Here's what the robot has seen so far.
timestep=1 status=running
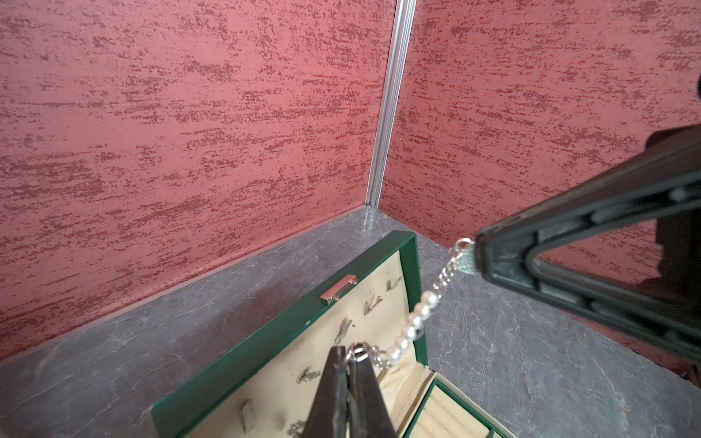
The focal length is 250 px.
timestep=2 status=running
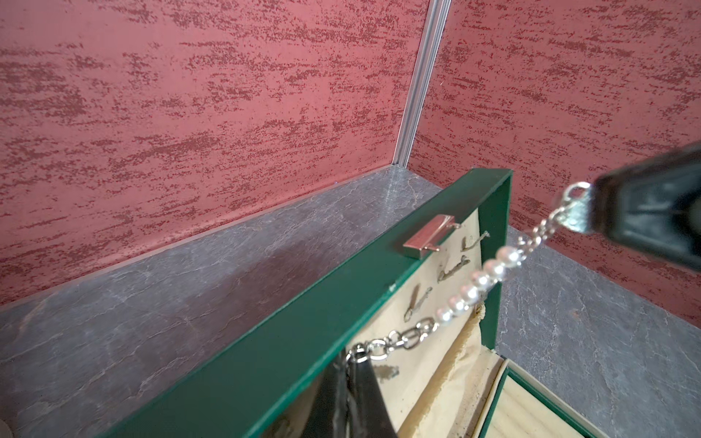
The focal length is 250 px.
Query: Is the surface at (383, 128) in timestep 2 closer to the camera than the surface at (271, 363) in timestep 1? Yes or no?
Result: No
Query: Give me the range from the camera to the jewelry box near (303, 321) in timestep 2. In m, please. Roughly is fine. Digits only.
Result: 0.08
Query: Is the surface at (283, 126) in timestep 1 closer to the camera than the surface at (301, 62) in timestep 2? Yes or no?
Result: No
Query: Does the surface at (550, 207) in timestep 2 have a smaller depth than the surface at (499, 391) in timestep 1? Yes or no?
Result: No
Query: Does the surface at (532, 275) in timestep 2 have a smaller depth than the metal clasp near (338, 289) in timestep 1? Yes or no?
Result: No
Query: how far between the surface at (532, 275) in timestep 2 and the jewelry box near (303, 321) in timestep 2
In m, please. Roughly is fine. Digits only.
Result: 0.47
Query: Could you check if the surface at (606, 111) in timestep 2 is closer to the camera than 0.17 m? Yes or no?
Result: No
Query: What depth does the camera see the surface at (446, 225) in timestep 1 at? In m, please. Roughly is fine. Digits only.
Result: 0.69
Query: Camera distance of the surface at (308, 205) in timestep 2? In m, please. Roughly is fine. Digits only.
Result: 0.48
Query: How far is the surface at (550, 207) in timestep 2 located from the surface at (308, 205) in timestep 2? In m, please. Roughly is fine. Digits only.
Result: 0.51
